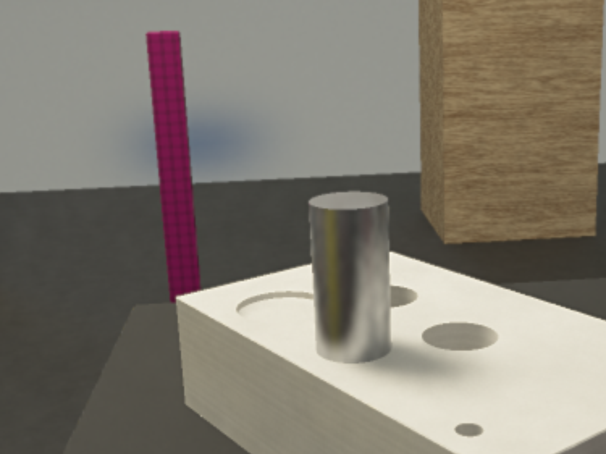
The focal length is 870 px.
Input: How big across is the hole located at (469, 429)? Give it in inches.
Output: 0.3
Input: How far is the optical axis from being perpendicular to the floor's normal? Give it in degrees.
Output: 14
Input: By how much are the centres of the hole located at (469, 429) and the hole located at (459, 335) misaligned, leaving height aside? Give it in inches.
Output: 3.0
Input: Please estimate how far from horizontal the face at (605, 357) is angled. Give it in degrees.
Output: 0
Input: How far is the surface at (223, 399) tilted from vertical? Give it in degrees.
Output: 0
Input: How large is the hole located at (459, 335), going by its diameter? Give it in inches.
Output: 1.2
